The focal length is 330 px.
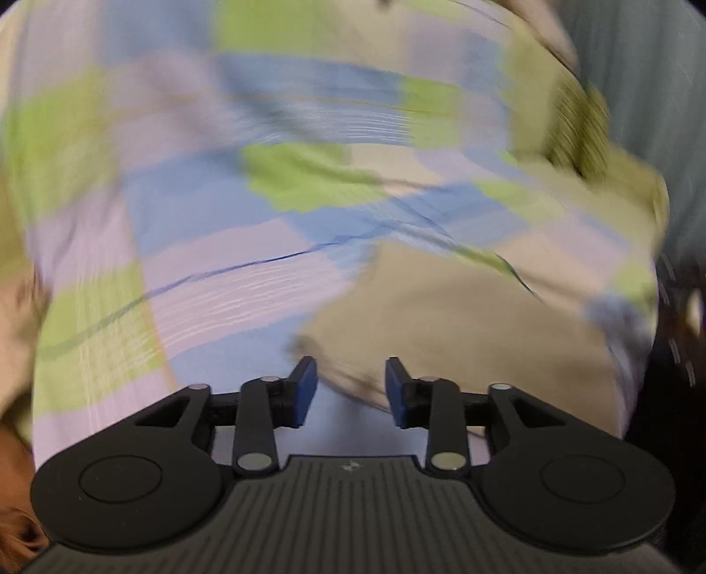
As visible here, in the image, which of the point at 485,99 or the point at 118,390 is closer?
the point at 118,390

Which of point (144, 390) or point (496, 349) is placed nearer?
point (144, 390)

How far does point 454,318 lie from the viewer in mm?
278

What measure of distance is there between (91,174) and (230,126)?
7.33 inches

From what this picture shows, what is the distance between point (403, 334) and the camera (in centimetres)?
25.9

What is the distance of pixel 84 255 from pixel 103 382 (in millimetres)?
183

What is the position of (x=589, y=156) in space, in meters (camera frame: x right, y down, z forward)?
(0.816, -0.455, 0.882)

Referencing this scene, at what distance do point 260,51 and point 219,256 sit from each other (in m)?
0.28

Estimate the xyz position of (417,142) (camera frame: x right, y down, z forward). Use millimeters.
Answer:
(116, -273, 578)

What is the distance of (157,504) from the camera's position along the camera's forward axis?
40 millimetres

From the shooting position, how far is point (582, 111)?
33.93 inches

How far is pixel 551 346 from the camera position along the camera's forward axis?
25.5 cm

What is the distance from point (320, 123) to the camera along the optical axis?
17.25 inches

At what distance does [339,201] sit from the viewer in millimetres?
404

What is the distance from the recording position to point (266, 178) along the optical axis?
404mm

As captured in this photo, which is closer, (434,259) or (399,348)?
(399,348)

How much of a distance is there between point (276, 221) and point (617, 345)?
0.39 meters

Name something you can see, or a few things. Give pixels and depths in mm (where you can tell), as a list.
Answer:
- checked bedspread (212, 283): 267 mm
- blue curtain (653, 88)
- beige garment (463, 318): 279 mm
